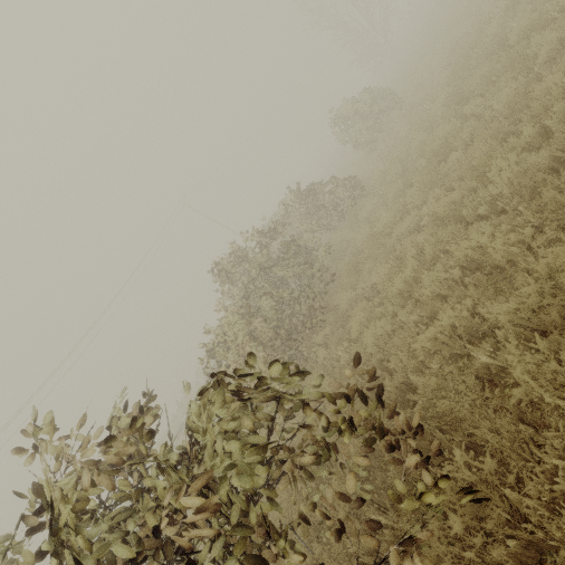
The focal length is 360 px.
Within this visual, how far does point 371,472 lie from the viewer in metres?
4.77

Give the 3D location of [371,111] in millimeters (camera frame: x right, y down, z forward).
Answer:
(3917, -7614, 15818)

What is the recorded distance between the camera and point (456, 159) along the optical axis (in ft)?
24.8

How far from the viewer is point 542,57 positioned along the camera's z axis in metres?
6.17

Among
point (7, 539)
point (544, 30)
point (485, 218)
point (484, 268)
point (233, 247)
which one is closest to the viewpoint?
point (7, 539)

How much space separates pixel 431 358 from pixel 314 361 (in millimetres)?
4460

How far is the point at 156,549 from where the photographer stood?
266 centimetres

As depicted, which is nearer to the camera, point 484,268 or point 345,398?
point 345,398

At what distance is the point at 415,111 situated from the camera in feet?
39.9

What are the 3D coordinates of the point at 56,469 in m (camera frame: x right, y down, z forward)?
(-1.54, 1.27, 2.40)

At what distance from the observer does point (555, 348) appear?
10.6 feet

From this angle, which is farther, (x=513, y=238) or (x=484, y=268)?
(x=484, y=268)

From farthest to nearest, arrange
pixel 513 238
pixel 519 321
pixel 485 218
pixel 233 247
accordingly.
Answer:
pixel 233 247 > pixel 485 218 > pixel 513 238 > pixel 519 321

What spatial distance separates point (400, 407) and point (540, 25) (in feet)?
26.5

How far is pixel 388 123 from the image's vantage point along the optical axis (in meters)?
15.3

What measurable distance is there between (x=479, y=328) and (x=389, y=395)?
1641 millimetres

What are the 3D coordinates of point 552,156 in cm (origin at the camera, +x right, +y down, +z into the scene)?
(343, -161, 466)

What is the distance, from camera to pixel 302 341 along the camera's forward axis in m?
9.79

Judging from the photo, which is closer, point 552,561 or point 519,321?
point 552,561

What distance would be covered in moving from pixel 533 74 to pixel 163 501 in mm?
8717

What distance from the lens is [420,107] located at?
1271 cm

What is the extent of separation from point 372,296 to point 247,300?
11.4 ft

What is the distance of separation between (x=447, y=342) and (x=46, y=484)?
4.25 metres
